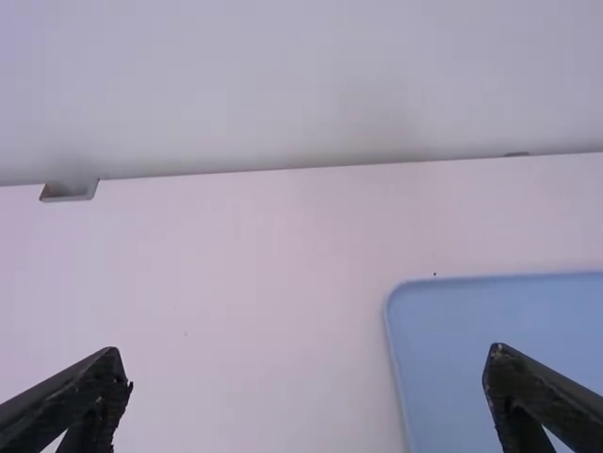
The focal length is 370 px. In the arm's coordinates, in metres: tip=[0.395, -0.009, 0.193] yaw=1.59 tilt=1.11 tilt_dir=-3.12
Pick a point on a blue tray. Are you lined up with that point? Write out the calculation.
Blue tray: pixel (445, 323)
Where the gripper would land if lowered straight down: below the picture
Gap right in the picture ≈ 0.128 m
Gap up in the picture ≈ 0.111 m
Picture right, in the arm's axes = (cos(yaw), sin(yaw)) = (cos(1.59), sin(1.59)) = (-0.019, 1.000)
Picture up, in the arm's axes = (-sin(yaw), cos(yaw)) = (-1.000, -0.019)
Move = gap right * picture right + gap up * picture up = 0.128 * (-0.019, 1.000) + 0.111 * (-1.000, -0.019) = (-0.113, 0.126) m
Goal = tip + move = (0.395, -0.009) + (-0.113, 0.126) = (0.282, 0.117) m
Length of the move = sqrt((-0.113)^2 + 0.126^2) = 0.169 m
Lined up (within 0.02 m)? 0.169 >= 0.02, so no
